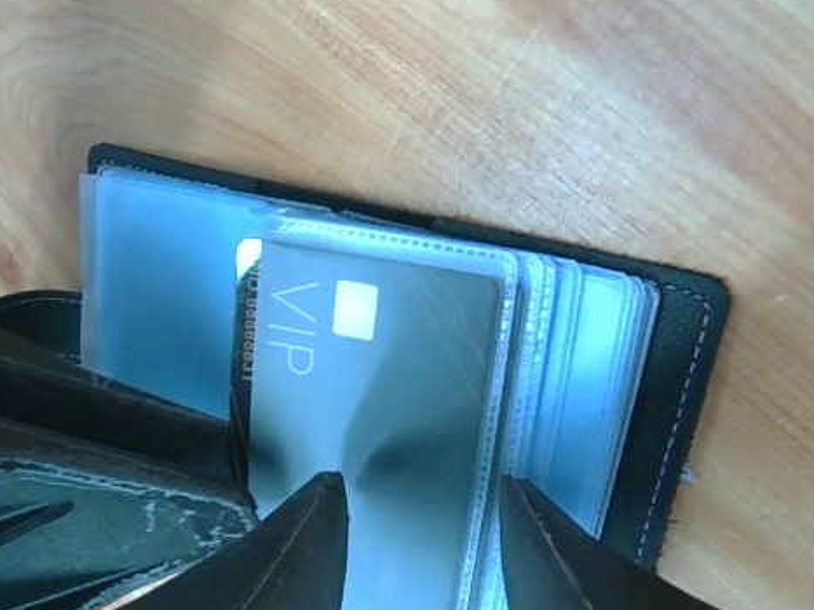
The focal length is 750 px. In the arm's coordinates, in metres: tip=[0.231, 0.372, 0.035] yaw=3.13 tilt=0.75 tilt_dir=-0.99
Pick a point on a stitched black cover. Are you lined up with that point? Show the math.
Stitched black cover: pixel (692, 293)
Going straight down, the gripper lands at: (414, 483)
Error right in the picture ≈ 0.050 m
Error up in the picture ≈ 0.040 m
Picture right, in the arm's axes = (cos(yaw), sin(yaw)) = (cos(3.13), sin(3.13)) = (-1.000, 0.012)
Picture up, in the arm's axes = (-sin(yaw), cos(yaw)) = (-0.012, -1.000)
Move = error right × picture right + error up × picture up = 0.050 × (-1.000, 0.012) + 0.040 × (-0.012, -1.000) = (-0.050, -0.039) m
Goal = tip + move = (0.231, 0.372) + (-0.050, -0.039) = (0.181, 0.333) m
Distance to move = √((-0.050)² + (-0.039)²) = 0.063 m
Lined up (within 0.02 m)? 0.063 ≥ 0.02, so no
